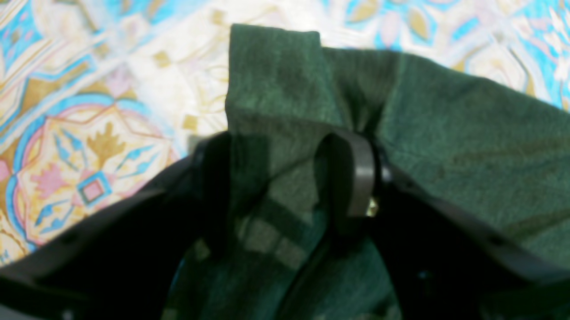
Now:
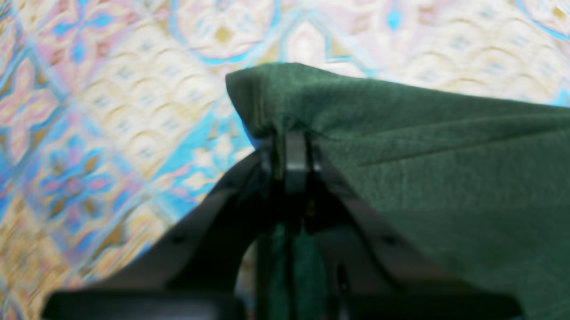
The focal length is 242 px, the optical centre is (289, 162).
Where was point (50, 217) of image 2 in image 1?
out of view
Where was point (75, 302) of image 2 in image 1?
on the gripper
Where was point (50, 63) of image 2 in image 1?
out of view
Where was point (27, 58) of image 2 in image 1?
out of view
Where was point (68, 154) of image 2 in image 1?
out of view
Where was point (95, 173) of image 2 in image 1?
out of view
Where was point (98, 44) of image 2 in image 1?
out of view
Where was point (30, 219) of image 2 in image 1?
out of view
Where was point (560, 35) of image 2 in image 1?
out of view
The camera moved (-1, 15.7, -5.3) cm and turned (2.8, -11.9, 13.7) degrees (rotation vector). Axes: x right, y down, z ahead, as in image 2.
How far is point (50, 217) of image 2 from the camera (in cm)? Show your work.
Same point in image 1: out of view, so can't triangulate
Depth ≈ 20.2 cm
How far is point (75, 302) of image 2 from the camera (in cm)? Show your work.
Same point in image 1: it moves with the camera, so can't triangulate
Depth ≈ 3.7 cm
